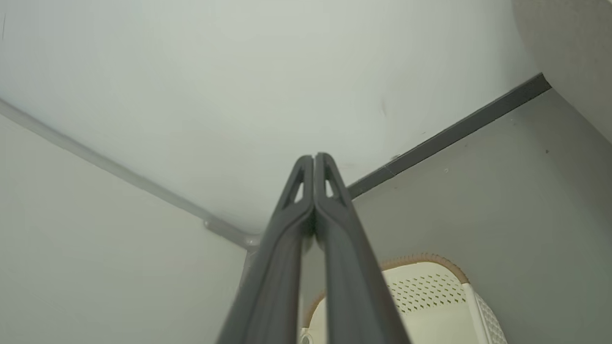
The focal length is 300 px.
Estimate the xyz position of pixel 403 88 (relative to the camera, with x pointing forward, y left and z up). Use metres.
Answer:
(0.587, -0.189, 0.163)

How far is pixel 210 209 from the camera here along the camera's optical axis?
90.5 centimetres

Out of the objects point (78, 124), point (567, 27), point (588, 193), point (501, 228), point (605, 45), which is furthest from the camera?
point (78, 124)

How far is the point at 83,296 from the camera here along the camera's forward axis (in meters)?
0.61

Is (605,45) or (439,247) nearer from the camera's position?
(605,45)

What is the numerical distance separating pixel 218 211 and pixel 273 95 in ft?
1.47

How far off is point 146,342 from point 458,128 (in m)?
0.81

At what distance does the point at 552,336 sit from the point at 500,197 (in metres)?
0.22

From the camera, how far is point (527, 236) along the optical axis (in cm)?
48.0

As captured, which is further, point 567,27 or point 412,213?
point 412,213

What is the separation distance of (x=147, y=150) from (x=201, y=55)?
12.65 inches

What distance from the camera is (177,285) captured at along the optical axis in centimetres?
76.1

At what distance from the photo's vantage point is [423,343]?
19.79 inches

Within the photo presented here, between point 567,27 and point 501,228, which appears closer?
point 567,27

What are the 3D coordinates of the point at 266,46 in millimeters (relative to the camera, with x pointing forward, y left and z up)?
(538, 72, 229)

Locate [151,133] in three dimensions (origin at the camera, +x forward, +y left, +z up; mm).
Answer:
(705, 367, 92)

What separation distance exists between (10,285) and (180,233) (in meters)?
0.35

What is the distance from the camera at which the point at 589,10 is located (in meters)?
0.25

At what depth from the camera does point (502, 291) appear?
469 mm

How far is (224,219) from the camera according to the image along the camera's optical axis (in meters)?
0.94

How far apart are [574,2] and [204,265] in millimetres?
875

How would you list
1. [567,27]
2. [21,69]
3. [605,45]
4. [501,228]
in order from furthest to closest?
[21,69] → [501,228] → [567,27] → [605,45]

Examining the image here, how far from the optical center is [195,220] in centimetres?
87.4
